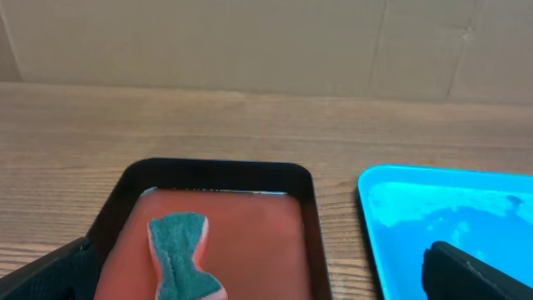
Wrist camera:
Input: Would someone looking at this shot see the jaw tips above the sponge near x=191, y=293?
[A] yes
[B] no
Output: A
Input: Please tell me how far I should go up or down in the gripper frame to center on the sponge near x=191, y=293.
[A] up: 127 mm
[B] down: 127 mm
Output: B
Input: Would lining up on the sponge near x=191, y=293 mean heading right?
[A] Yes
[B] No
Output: B
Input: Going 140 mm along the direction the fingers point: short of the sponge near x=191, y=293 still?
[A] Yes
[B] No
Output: B
